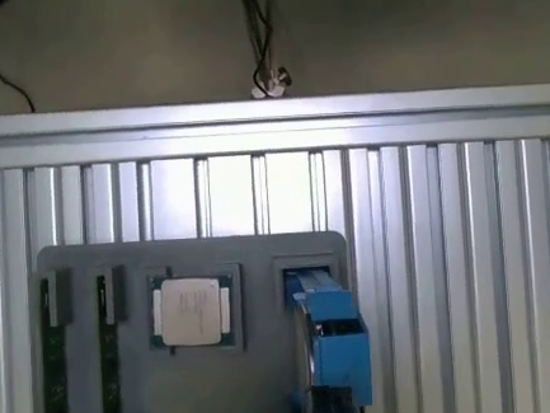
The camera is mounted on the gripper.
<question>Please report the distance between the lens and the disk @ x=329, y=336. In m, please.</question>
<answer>about 0.177 metres</answer>
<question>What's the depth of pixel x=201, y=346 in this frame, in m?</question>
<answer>about 0.329 metres</answer>
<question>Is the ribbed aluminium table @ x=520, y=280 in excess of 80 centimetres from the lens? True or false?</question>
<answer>false</answer>
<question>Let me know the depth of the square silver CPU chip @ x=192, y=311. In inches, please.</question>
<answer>about 12.5 inches</answer>
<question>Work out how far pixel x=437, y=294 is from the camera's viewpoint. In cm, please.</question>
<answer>about 33.5 centimetres</answer>
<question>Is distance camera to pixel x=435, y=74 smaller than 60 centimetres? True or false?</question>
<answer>false</answer>
